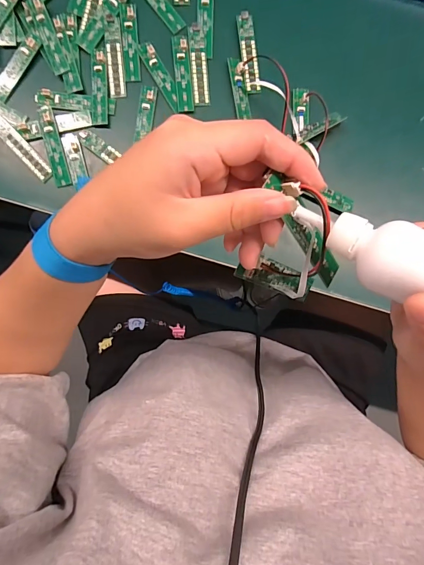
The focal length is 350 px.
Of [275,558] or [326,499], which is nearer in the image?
[275,558]

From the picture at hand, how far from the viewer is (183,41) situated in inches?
14.84

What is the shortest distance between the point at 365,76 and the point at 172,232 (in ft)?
1.258

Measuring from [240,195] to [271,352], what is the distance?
1.020ft

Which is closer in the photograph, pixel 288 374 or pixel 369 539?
pixel 369 539

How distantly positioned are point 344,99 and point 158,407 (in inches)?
15.74

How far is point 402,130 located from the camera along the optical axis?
1.289ft

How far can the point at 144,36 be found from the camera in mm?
380

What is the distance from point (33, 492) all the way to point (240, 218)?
0.662 ft

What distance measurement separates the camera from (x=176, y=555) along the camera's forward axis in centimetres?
18.0

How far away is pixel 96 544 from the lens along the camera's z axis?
0.168 m

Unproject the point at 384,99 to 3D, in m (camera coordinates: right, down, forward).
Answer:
(0.202, -0.215, 0.400)

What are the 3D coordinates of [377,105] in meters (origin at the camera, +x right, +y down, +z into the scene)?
(0.196, -0.209, 0.403)

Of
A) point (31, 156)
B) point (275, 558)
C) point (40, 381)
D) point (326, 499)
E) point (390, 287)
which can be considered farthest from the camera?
point (31, 156)

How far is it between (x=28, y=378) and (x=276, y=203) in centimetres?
22.0

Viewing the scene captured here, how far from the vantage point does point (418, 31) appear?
0.377 metres

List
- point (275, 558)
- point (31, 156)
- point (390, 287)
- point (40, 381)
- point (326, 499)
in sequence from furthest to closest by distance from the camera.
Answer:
point (31, 156) → point (40, 381) → point (326, 499) → point (275, 558) → point (390, 287)

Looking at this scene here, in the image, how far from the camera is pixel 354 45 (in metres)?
0.401

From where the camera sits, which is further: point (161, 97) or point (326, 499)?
point (161, 97)

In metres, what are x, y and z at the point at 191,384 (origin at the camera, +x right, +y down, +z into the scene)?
(-0.017, 0.087, 0.293)

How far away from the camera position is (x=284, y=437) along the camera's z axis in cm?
27.0

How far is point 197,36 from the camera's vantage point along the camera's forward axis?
377 millimetres

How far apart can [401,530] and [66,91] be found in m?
0.485
